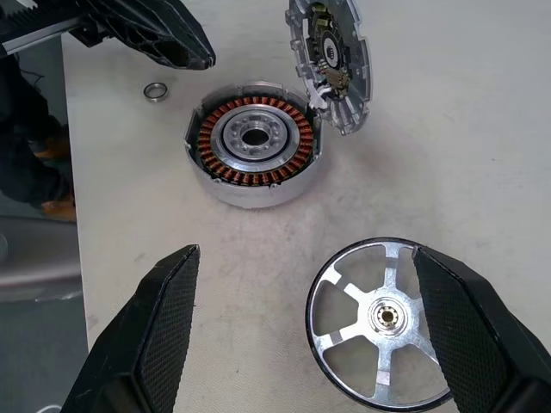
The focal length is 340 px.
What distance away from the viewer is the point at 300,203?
21.2cm

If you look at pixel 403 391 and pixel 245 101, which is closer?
pixel 403 391

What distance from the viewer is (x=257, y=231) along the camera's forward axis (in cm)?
20.4

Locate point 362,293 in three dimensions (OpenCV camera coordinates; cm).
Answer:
(4.7, 4.6, 17.6)

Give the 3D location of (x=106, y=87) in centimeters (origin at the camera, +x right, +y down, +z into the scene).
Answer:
(-12.5, -8.9, 25.2)

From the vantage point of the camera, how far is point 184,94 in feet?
0.82

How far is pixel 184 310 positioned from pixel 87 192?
0.16m

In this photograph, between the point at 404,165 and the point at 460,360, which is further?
the point at 404,165

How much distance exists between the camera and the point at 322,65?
6.65 inches

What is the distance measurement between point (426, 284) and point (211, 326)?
11.9cm

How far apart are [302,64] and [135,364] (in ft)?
0.55

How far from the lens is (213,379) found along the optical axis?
0.17 meters

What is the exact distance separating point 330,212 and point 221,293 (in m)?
0.08

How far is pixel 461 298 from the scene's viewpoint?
0.08m

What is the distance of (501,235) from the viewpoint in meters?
0.19

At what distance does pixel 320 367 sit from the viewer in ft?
0.52

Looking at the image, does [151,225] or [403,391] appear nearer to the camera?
[403,391]
